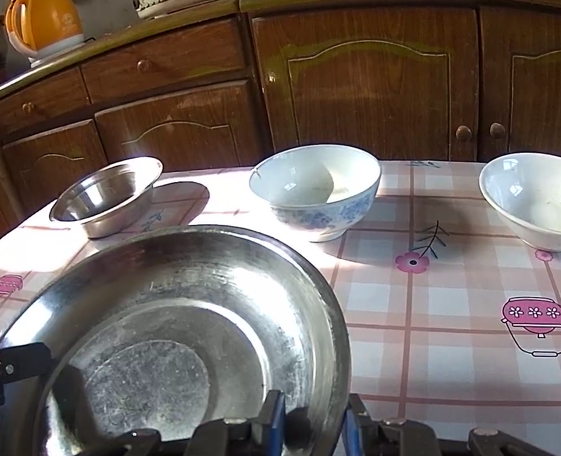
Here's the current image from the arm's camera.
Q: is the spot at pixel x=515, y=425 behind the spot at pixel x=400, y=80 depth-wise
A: nope
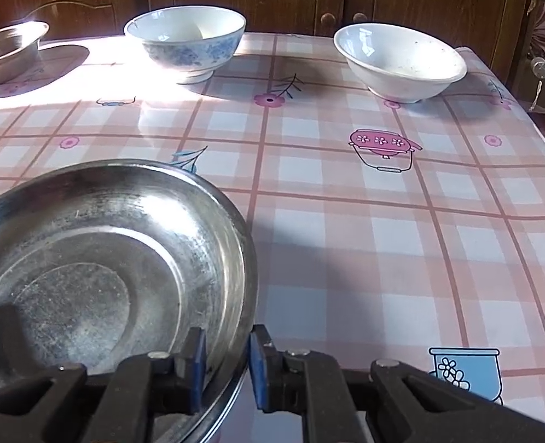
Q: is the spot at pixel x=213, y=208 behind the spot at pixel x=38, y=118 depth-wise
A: nope
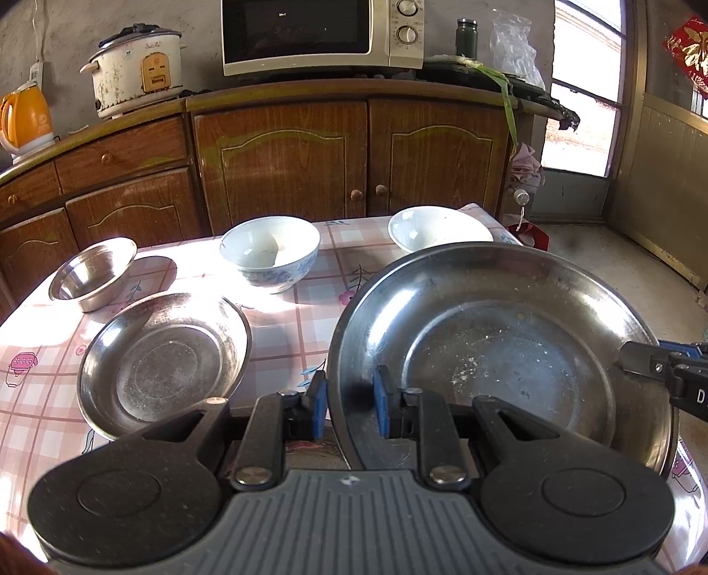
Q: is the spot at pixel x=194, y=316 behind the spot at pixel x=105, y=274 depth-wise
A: nope
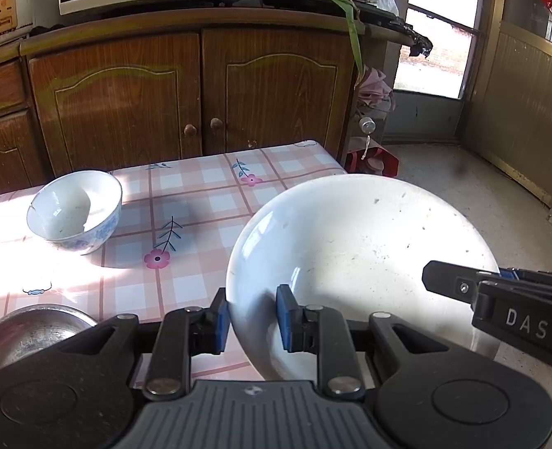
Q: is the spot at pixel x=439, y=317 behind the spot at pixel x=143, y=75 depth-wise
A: nope
